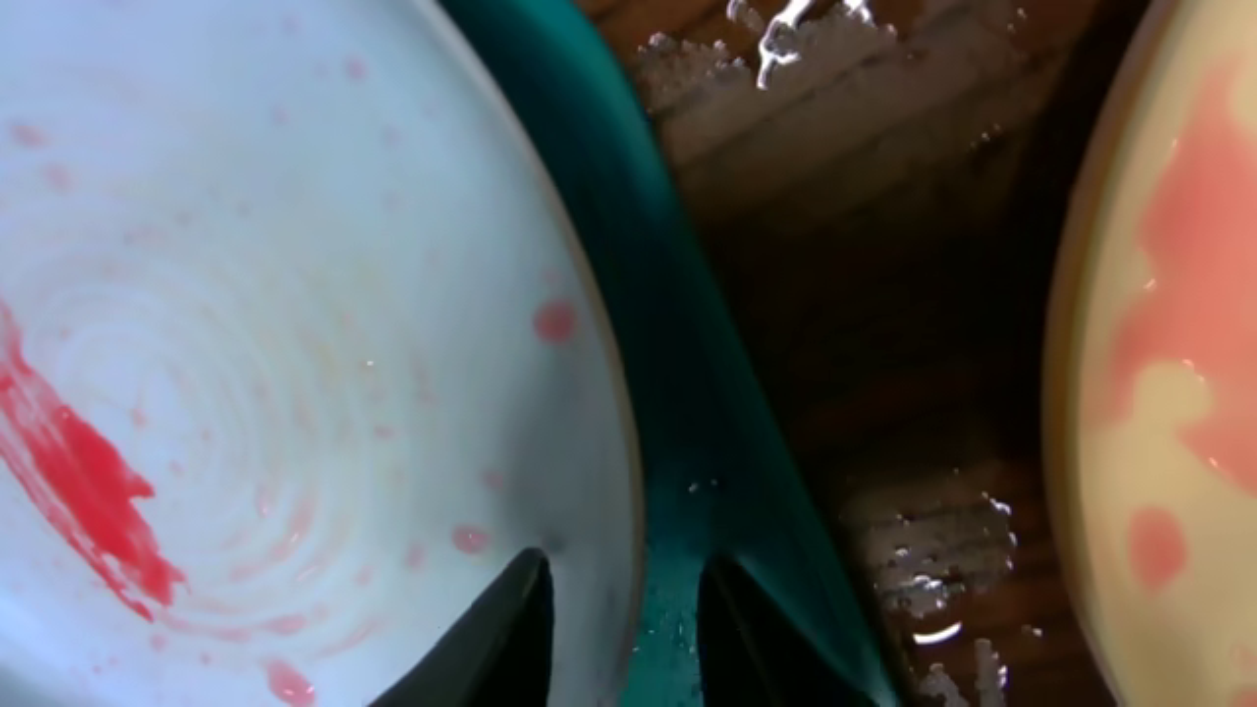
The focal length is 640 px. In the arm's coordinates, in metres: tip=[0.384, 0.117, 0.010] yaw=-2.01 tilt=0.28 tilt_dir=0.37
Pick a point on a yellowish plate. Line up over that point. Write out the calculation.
Yellowish plate: at (1179, 295)
Going straight down, the gripper lands at: (625, 574)
Offset right in the image ≈ 0.067 m
Offset up in the image ≈ 0.045 m
Image right, in the arm's axes = (cos(yaw), sin(yaw)) = (cos(-2.01), sin(-2.01)) = (-0.425, -0.905)
Image up, in the arm's axes = (-sin(yaw), cos(yaw)) = (0.905, -0.425)
Move = offset right × image right + offset up × image up = 0.067 × (-0.425, -0.905) + 0.045 × (0.905, -0.425) = (0.012, -0.080) m
New position = tip + move = (0.384, 0.117) + (0.012, -0.080) = (0.396, 0.037) m
Length of the move = √(0.012² + (-0.080)²) = 0.081 m
Lined up before the move (within 0.02 m)? 0.081 ≥ 0.02, so no
